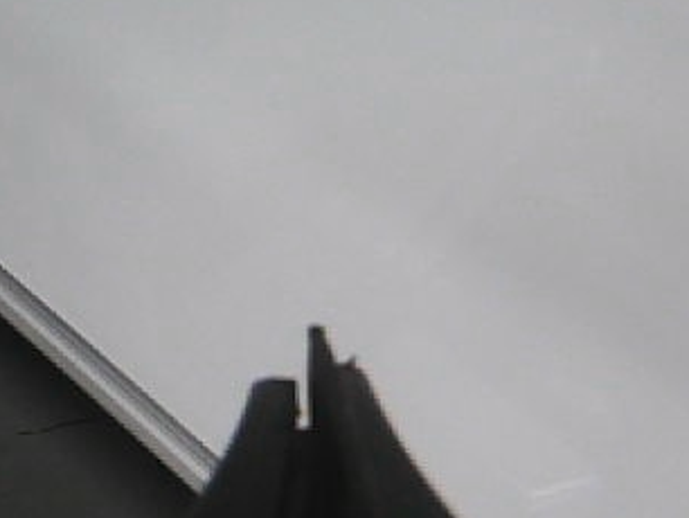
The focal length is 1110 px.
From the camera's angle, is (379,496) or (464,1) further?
(464,1)

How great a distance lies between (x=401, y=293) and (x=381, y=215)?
2.8cm

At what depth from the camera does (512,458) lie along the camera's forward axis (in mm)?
371

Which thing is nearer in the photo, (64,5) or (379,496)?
(379,496)

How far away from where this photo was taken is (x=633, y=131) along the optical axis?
0.327 m

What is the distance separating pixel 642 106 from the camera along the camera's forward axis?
12.76 inches

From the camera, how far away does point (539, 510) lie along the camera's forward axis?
370 millimetres

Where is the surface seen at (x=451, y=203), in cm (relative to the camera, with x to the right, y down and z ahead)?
(3.5, -1.8, 36.2)

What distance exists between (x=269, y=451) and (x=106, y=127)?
1.143 ft

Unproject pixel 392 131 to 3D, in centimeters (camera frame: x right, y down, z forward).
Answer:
(1.6, -4.2, 36.8)

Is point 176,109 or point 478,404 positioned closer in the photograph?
point 478,404

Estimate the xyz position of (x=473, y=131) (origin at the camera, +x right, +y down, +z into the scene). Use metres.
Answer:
(0.041, -0.041, 0.353)

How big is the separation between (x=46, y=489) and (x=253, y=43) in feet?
2.856

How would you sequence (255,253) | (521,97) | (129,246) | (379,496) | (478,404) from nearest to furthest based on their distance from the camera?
(379,496)
(521,97)
(478,404)
(255,253)
(129,246)

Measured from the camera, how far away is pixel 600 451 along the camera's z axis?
0.355m

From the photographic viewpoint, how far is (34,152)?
44.8 centimetres

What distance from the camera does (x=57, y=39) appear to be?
0.430 m

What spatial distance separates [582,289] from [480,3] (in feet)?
0.307

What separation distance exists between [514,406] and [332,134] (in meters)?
0.108

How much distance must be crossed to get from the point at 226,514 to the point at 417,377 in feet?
0.979

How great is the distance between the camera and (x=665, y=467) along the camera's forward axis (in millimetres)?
346

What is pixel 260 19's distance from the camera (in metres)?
0.384

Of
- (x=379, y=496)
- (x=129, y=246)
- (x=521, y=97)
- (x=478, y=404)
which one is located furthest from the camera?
(x=129, y=246)
